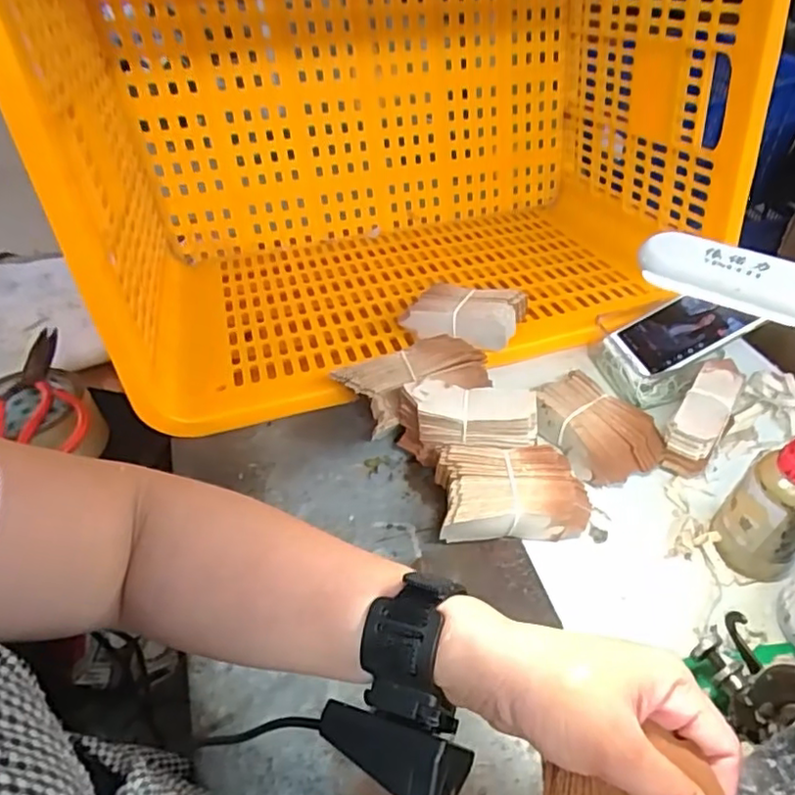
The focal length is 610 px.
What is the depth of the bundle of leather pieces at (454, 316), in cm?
63.0
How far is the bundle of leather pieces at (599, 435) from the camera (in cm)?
56.1
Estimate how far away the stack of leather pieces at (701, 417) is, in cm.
56.3
